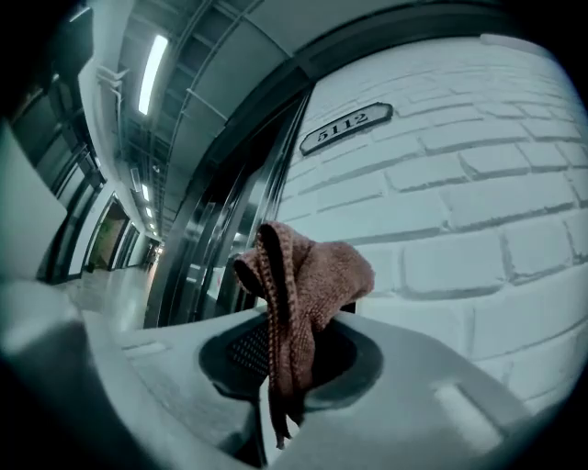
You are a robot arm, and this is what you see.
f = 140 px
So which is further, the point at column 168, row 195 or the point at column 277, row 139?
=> The point at column 168, row 195
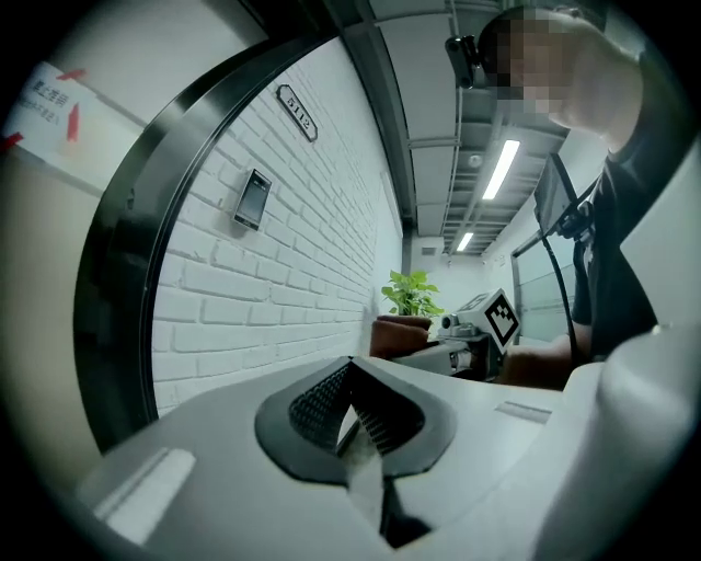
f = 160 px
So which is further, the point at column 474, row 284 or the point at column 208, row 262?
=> The point at column 474, row 284
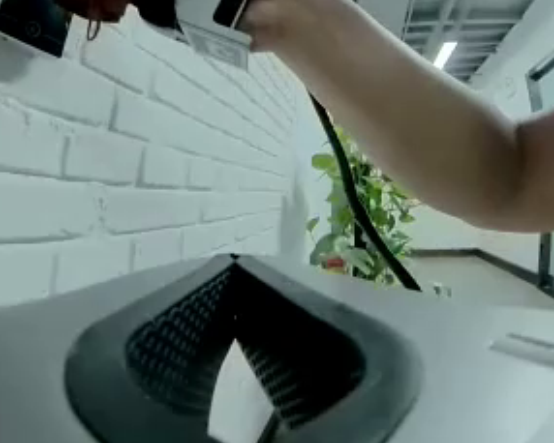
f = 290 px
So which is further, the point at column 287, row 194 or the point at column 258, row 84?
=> The point at column 287, row 194
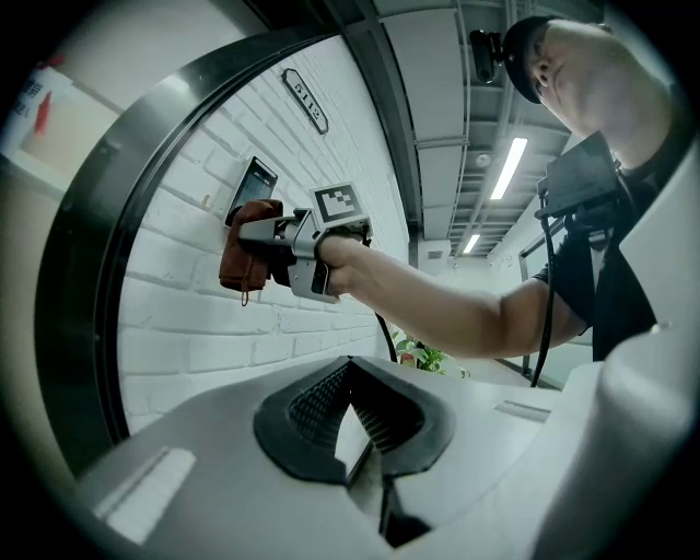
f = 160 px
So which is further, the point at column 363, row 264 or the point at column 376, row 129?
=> The point at column 376, row 129
